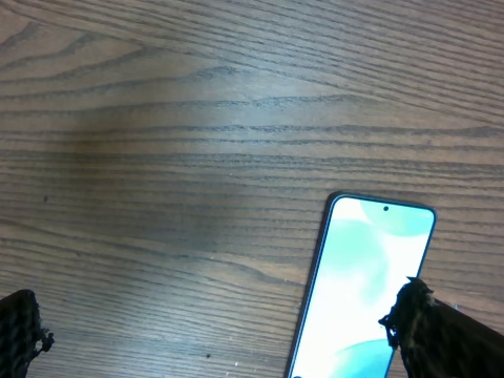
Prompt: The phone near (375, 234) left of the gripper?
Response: no

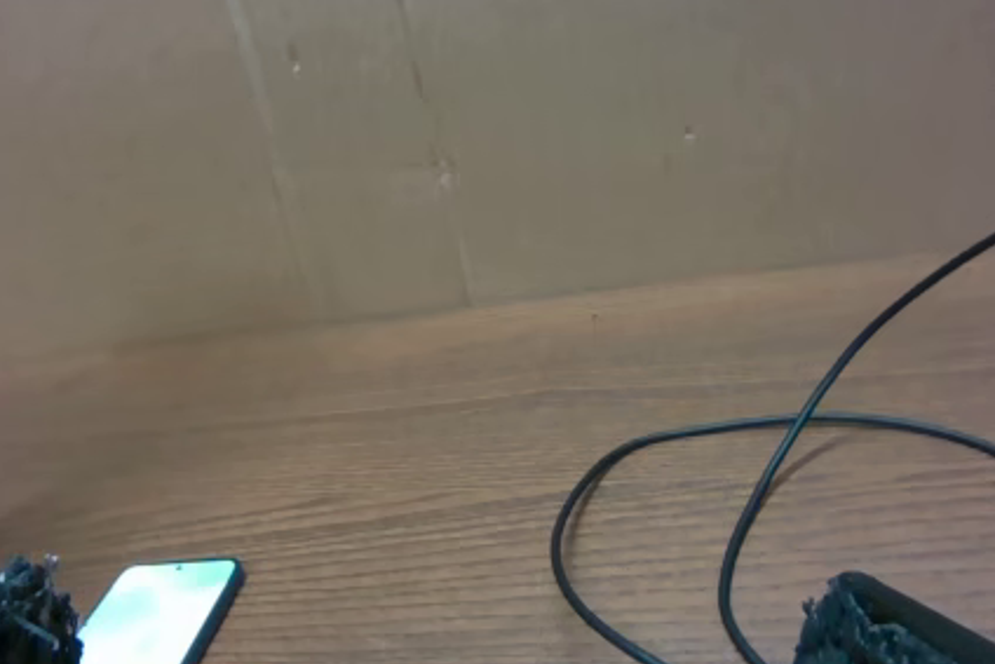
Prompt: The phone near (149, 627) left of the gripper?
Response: yes

